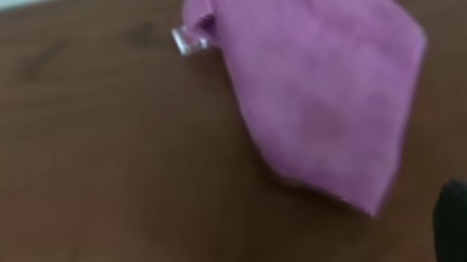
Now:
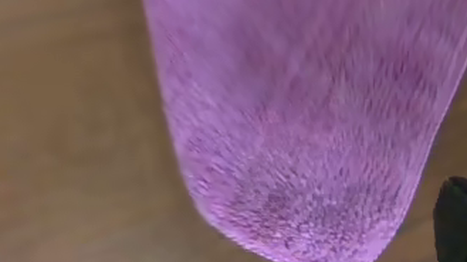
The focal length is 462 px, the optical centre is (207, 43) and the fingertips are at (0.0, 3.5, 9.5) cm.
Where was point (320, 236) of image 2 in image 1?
[350, 180]
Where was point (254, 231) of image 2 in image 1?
[312, 176]
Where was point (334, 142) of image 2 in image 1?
[349, 133]
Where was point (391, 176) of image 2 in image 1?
[382, 149]
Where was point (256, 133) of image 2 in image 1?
[303, 128]
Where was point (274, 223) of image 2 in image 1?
[322, 172]
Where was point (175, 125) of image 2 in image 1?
[252, 125]
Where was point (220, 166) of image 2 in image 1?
[285, 144]
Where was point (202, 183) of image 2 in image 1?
[275, 152]
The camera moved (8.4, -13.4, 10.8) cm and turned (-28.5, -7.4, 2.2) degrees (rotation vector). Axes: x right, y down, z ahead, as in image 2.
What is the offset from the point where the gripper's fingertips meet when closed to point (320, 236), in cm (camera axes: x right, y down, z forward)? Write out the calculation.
In image 1: (350, 180)
Lens distortion: small
With the camera's turn undone = (350, 180) rotated by (28.5, 7.4, -2.2) degrees = (417, -61)
Shift in y = -61 - 236 = -297 px
Pixels from centre = -61 - 43 = -104 px
Depth = (focal length * move down - pixels from centre * move ahead) / shift = (462 * (-13.4) - (-104) * 10.8) / (-297) = (-6190.8 - (-1123.2)) / (-297) = -5067.6 / (-297) = 17.1 cm
Right of the camera = (x - centre x) * depth / focal length = (320 - 207) * 17.1 / 462 = 4.2 cm
Down from the camera = (y - centre y) * depth / focal length = (236 - 43) * 17.1 / 462 = 7.1 cm
Offset = (right, down, depth) - fingertips = (4.2, 7.1, 17.1) - (0.0, 3.5, 9.5) = (4.2, 3.6, 7.6) cm
Between the fingers? no
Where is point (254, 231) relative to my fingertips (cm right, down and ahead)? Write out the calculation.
In image 1: (312, 176)
Lens distortion: small
With the camera's turn undone = (312, 176) rotated by (28.5, 7.4, -2.2) degrees = (377, -64)
Shift in y = -64 - 231 = -295 px
Pixels from centre = -64 - 43 = -107 px
Depth = (focal length * move down - pixels from centre * move ahead) / shift = (462 * (-13.4) - (-107) * 10.8) / (-295) = (-6190.8 - (-1155.6)) / (-295) = -5035.2 / (-295) = 17.1 cm
Right of the camera = (x - centre x) * depth / focal length = (254 - 207) * 17.1 / 462 = 1.7 cm
Down from the camera = (y - centre y) * depth / focal length = (231 - 43) * 17.1 / 462 = 7.0 cm
Offset = (right, down, depth) - fingertips = (1.7, 7.0, 17.1) - (0.0, 3.5, 9.5) = (1.7, 3.5, 7.6) cm
Between the fingers? no
